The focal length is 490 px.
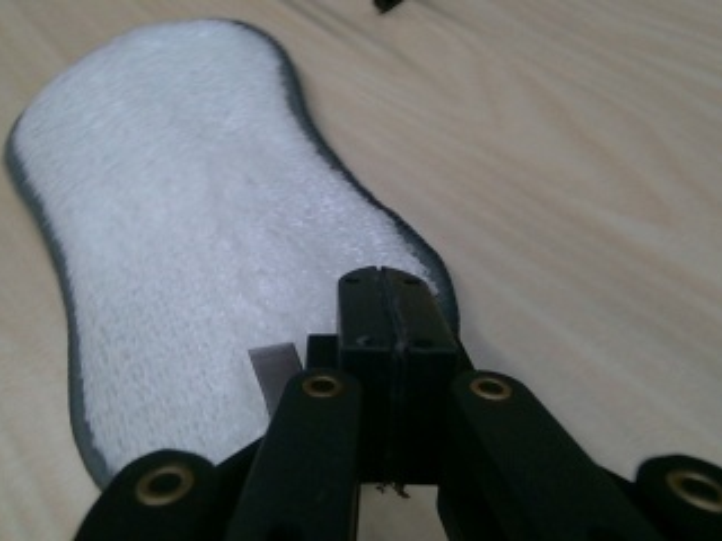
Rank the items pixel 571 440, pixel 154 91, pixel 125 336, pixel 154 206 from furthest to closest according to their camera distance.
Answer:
pixel 154 91 → pixel 154 206 → pixel 125 336 → pixel 571 440

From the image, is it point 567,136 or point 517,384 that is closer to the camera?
point 517,384

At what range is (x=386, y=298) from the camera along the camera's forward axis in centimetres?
9.5

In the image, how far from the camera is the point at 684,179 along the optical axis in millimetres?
150

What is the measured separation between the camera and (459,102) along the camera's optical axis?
0.549 ft

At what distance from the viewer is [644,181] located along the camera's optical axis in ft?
0.492

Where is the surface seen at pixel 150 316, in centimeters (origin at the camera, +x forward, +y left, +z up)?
(12.3, 5.5, -1.2)

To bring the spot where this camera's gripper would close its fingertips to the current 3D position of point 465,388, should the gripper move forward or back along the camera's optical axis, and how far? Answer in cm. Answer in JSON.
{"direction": "back", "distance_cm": 4.1}

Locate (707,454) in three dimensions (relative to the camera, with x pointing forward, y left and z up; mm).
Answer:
(116, -78, -42)

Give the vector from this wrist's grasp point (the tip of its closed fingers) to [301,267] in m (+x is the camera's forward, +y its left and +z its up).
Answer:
(0.015, 0.017, 0.009)

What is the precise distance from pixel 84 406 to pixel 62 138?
0.097m

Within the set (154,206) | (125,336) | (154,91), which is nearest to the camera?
(125,336)

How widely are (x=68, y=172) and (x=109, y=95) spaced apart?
34 millimetres

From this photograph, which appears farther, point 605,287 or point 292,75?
point 292,75

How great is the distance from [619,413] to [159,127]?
160 mm

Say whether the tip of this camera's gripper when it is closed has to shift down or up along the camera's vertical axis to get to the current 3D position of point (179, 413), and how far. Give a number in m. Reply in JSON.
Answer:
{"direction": "down", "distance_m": 0.023}

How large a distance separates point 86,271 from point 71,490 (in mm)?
60

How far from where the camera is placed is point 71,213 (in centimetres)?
14.9

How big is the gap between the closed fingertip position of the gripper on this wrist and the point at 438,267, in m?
0.032

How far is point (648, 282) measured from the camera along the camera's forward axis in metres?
0.135

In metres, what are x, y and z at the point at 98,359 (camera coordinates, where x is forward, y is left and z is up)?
(0.129, 0.072, -0.024)

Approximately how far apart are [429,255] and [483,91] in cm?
7.1

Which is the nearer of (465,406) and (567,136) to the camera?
(465,406)

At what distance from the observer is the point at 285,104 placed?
0.166m

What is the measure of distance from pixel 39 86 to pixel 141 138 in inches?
2.44

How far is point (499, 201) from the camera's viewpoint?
149mm

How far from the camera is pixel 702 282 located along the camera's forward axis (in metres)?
0.135
